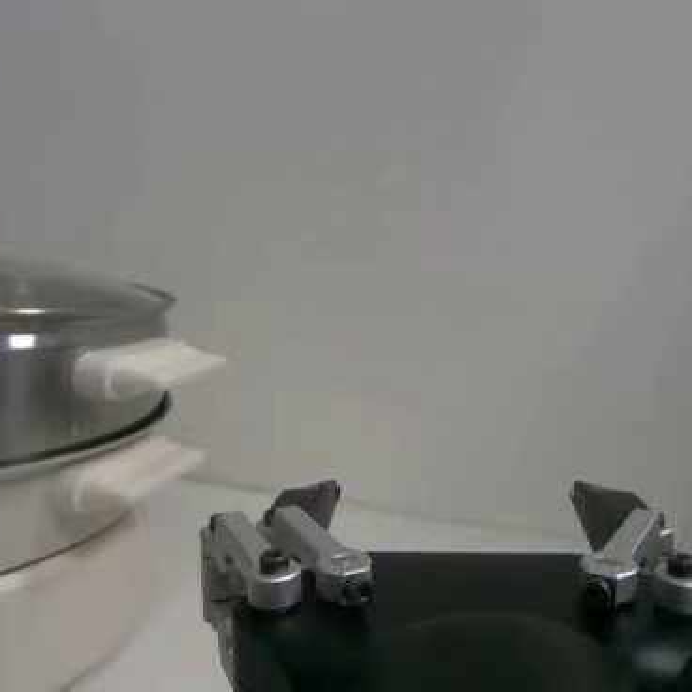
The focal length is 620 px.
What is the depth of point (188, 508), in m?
0.606
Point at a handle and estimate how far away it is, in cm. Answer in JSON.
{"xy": [102, 486], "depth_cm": 30.8}
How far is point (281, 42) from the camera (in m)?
0.612
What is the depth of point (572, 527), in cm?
64.9
